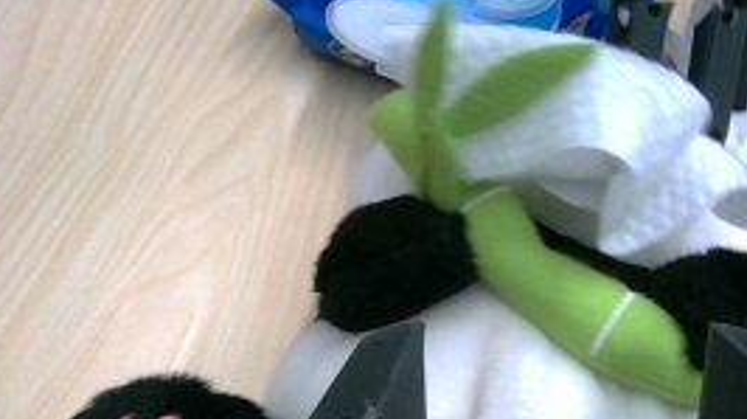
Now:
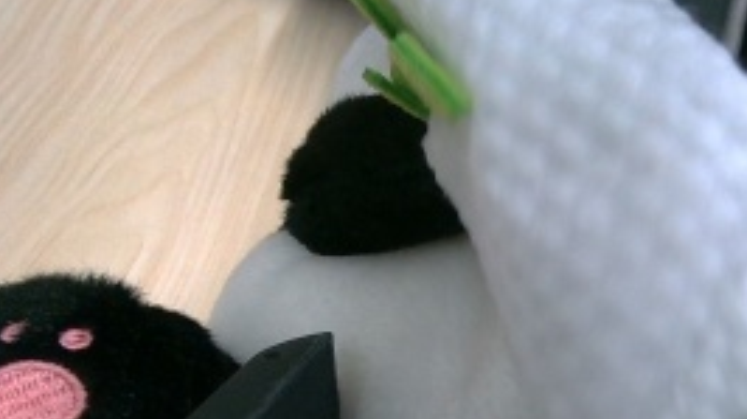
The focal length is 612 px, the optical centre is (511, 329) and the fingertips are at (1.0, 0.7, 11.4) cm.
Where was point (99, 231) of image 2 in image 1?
[153, 304]
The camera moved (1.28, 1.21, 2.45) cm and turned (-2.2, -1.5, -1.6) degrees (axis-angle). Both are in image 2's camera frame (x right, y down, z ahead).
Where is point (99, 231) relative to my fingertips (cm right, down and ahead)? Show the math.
Match in image 1: (153, 304)
Lens distortion: small
Without the rotation = (153, 304) rotated by (2.2, 1.5, 1.6) degrees = (174, 271)
Disparity in x = 174 - 99 = 75 px
Pixels from centre = 174 - 511 = -337 px
Depth = (focal length * move right - pixels from centre * move ahead) / disparity = (612 * 1.28 - (-337) * 2.45) / 75 = (783.36 - (-825.65)) / 75 = 1609.01 / 75 = 21.5 cm
Right of the camera = (x - centre x) * depth / focal length = (99 - 511) * 21.5 / 612 = -14.5 cm
Down from the camera = (y - centre y) * depth / focal length = (231 - 329) * 21.5 / 612 = -3.4 cm
From the fingertips = (right, down, depth) - fingertips = (-14.5, -3.4, 21.5) - (1.0, 0.7, 11.4) = (-15.5, -4.1, 10.1) cm
Is that point where the fingertips would close? no
